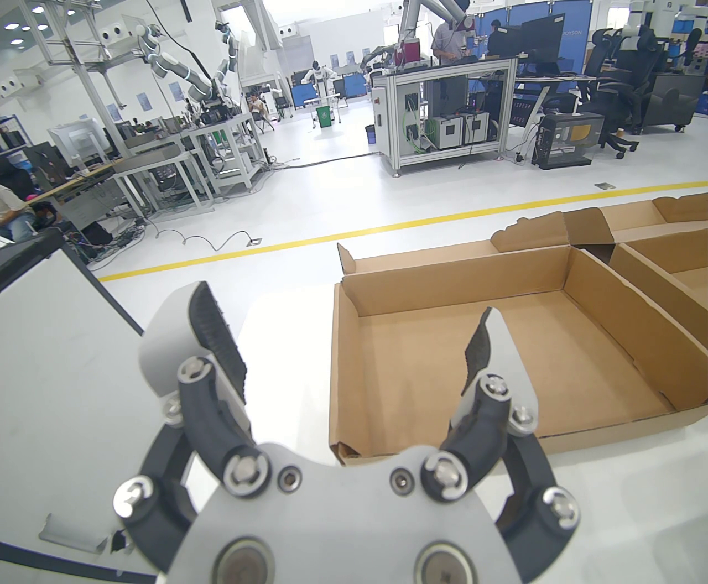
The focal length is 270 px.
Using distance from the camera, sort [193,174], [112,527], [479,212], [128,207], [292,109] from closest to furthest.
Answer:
1. [112,527]
2. [479,212]
3. [193,174]
4. [128,207]
5. [292,109]

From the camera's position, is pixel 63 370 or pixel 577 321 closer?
pixel 577 321

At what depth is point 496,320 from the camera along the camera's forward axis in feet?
0.36

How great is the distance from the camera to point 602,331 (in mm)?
295

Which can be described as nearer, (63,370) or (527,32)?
(63,370)

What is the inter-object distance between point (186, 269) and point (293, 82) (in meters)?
5.66

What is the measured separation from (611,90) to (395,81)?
229.5 centimetres

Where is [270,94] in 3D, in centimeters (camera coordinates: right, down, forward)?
(-159.9, -432.8, 549.0)

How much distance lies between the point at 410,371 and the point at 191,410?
0.887 feet

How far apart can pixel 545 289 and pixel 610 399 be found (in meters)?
0.17

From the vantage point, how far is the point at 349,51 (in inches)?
185.32

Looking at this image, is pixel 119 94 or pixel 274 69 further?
pixel 274 69

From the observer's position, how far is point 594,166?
7.747 ft

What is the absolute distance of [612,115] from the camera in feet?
8.14

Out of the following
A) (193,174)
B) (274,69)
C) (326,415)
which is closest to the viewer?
(326,415)

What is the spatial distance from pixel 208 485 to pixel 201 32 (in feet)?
17.89

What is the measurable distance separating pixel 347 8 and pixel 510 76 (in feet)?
12.85

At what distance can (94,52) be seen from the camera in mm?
2905

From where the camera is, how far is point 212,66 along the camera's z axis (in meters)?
3.65

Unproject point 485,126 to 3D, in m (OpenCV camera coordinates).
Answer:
(1.494, -1.813, 2.728)

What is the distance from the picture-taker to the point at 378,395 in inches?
11.46

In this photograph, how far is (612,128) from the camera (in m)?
2.55

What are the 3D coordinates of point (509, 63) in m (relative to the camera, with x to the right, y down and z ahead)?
(1.541, -2.184, 2.302)
